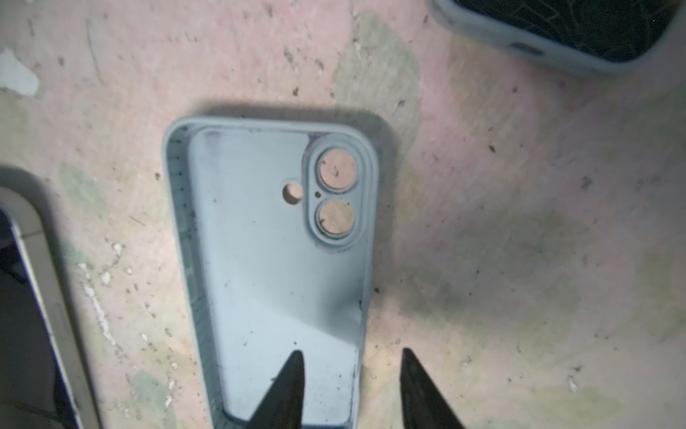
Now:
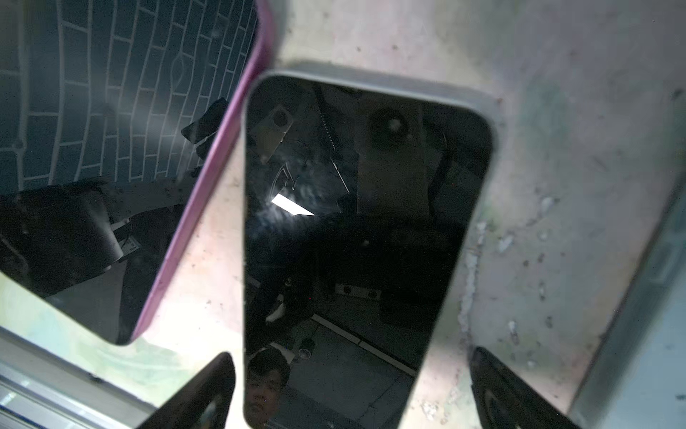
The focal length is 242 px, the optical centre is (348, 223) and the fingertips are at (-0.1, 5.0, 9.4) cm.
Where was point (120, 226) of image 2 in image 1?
out of view
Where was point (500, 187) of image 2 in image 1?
[80, 238]
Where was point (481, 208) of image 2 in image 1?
[75, 253]
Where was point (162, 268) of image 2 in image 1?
out of view
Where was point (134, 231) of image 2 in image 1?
out of view
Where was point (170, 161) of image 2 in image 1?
out of view
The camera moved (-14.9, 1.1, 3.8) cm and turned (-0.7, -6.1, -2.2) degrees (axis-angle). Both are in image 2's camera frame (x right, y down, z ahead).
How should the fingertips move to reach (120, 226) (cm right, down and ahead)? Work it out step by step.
Same point in image 1: out of view, so can't triangulate
Depth ≈ 8.8 cm
Right of the camera = (x - centre x) × depth / focal length = (120 - 348) × 8.8 / 242 = -8.3 cm
Down from the camera = (y - centre y) × depth / focal length = (226 - 223) × 8.8 / 242 = 0.1 cm
Offset = (right, down, depth) - fingertips = (-8.3, 0.1, 8.8) - (-0.1, 5.0, 9.4) = (-8.2, -4.9, -0.6) cm
Between the fingers? no
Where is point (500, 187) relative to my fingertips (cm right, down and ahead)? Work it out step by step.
Same point in image 1: (80, 238)
Lens distortion: small
With the camera's turn undone = (80, 238) rotated by (0.7, 6.1, 2.2) degrees = (131, 225)
Shift in x = 131 - 500 = -369 px
Pixels from centre = 131 - 348 = -217 px
Depth = (focal length × move right - pixels from centre × move ahead) / shift = (242 × (-14.9) - (-217) × 3.8) / (-369) = (-3605.8 - (-824.6)) / (-369) = -2781.2 / (-369) = 7.5 cm
Right of the camera = (x - centre x) × depth / focal length = (500 - 348) × 7.5 / 242 = 4.7 cm
Down from the camera = (y - centre y) × depth / focal length = (187 - 223) × 7.5 / 242 = -1.1 cm
Offset = (right, down, depth) - fingertips = (4.7, -1.1, 7.5) - (-0.1, 5.0, 9.4) = (4.8, -6.1, -1.9) cm
Between the fingers? no
